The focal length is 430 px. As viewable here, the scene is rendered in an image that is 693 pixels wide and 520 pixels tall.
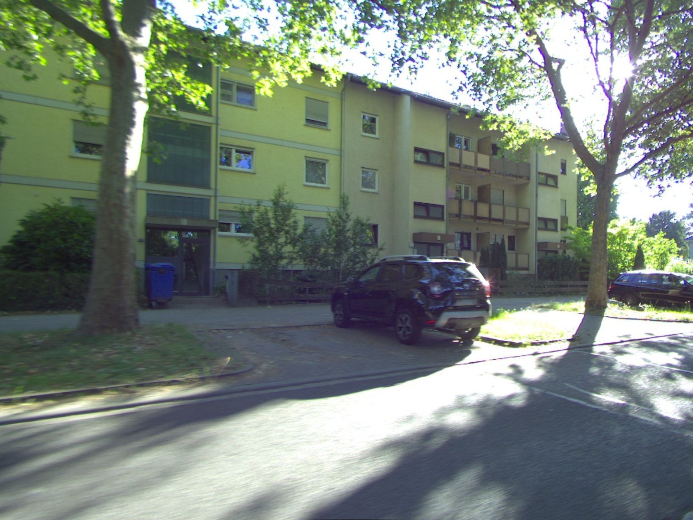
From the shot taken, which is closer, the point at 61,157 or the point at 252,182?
the point at 61,157

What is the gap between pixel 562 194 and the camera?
3023cm

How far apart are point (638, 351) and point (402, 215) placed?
49.5ft

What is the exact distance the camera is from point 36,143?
15.4 metres

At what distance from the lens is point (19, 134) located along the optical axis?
49.7 ft

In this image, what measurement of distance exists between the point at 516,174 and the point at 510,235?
3798 millimetres

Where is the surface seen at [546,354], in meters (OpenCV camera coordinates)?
(3.41, 1.54, 7.17)

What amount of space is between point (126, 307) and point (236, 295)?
6.22 m

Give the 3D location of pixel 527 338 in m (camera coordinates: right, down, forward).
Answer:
(3.62, 1.50, 8.40)

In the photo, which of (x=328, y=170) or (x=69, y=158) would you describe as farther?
(x=328, y=170)

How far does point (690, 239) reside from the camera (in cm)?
6400

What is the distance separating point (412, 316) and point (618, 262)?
28206 mm

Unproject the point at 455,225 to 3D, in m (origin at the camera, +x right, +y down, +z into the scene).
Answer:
(6.47, -1.94, 25.06)

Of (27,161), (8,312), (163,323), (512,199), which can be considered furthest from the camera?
(512,199)

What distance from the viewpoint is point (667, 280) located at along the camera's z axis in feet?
54.0

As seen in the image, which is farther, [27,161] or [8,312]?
[27,161]

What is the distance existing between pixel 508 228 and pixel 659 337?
18875mm

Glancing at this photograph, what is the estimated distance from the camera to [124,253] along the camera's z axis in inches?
300

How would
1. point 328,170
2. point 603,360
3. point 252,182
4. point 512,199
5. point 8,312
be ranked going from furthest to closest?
point 512,199 → point 328,170 → point 252,182 → point 8,312 → point 603,360

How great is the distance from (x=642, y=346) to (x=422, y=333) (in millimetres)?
4192

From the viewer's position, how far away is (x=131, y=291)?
7.81 m

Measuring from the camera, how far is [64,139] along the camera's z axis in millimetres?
15802

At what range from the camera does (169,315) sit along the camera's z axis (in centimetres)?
1068
